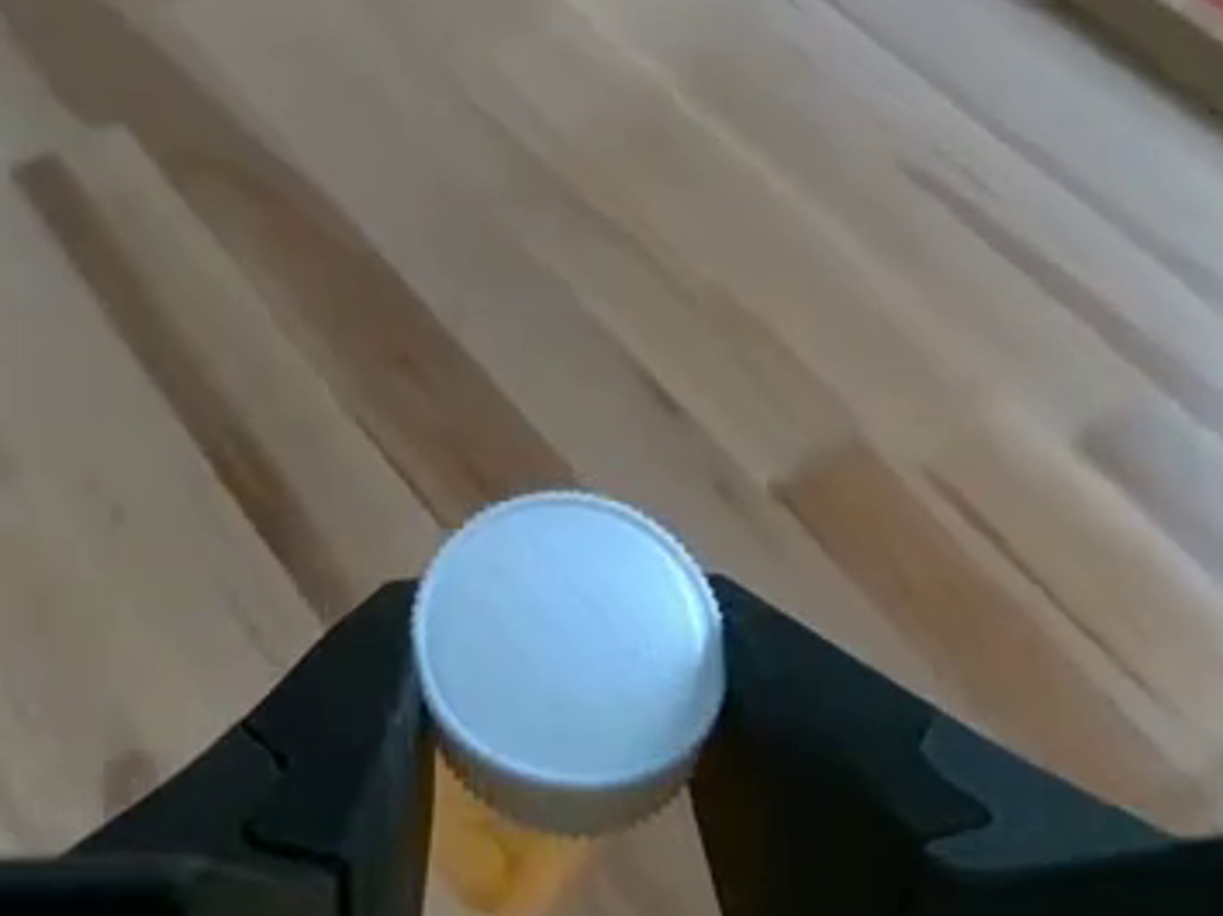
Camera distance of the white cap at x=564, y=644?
The white cap at x=564, y=644 sits 9.1 cm from the camera.
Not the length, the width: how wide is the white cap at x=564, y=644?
The estimated width of the white cap at x=564, y=644 is 2.6 cm.
